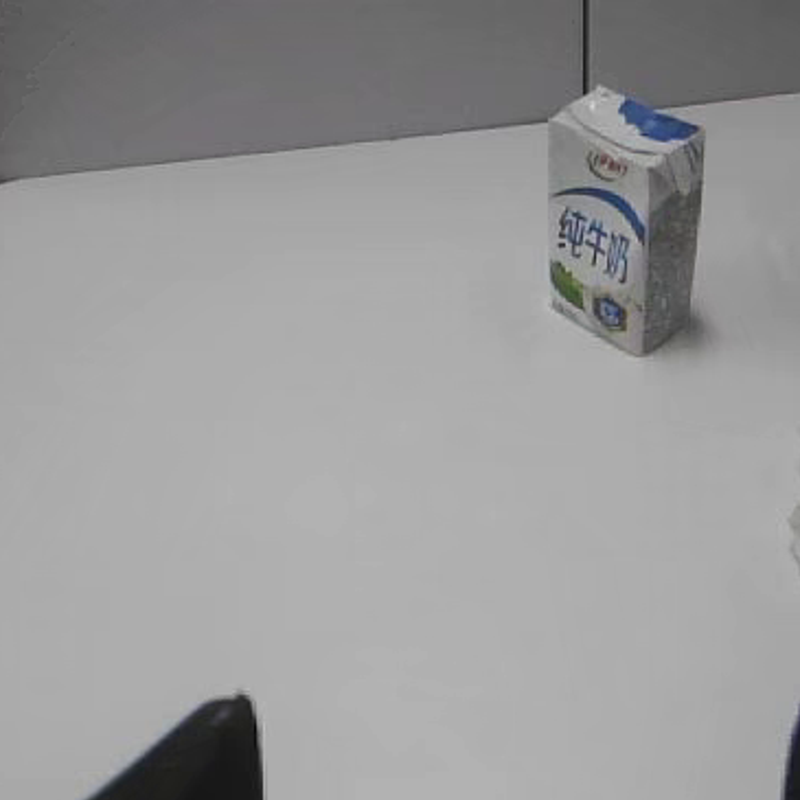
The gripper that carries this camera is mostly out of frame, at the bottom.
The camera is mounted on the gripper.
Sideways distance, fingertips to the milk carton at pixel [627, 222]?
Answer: right: 5.2 cm
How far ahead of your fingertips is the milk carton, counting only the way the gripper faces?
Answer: 37.4 cm
